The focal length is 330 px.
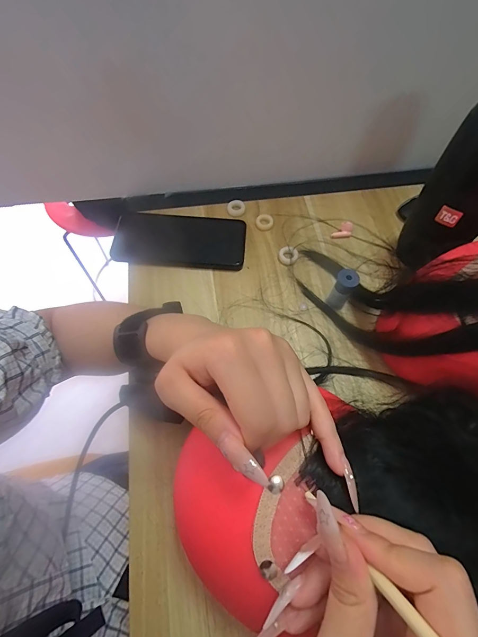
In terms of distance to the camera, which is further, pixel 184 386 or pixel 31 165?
pixel 31 165

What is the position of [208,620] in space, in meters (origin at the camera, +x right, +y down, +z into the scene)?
(-0.023, 0.227, 0.246)

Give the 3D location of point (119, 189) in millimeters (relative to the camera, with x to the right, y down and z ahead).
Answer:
(-174, -188, 478)

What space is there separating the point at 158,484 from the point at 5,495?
114mm

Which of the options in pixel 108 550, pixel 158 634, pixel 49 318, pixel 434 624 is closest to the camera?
pixel 434 624

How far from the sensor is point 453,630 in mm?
119

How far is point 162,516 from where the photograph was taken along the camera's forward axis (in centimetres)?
27.9

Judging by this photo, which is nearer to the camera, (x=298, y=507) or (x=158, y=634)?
(x=298, y=507)

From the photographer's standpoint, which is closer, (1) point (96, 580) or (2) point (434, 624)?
(2) point (434, 624)

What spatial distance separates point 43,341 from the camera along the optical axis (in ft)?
1.01

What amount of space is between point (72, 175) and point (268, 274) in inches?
11.33

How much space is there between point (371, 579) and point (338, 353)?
0.743 ft

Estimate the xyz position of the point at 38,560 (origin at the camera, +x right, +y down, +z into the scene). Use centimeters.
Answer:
(-15.8, 19.1, 25.8)

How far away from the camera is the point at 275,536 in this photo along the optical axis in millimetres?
175

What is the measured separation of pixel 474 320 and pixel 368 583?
0.688ft

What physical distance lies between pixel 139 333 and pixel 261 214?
0.836 ft

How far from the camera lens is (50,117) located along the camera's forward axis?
0.33 metres

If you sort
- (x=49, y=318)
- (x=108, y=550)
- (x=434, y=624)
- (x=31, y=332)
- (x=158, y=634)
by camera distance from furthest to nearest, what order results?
(x=108, y=550) > (x=49, y=318) > (x=31, y=332) > (x=158, y=634) > (x=434, y=624)

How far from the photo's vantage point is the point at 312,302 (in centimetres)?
37.9

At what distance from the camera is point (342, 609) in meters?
0.14

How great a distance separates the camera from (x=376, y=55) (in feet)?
1.23

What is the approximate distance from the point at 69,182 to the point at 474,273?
0.47 metres

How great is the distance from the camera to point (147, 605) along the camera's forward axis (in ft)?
0.82
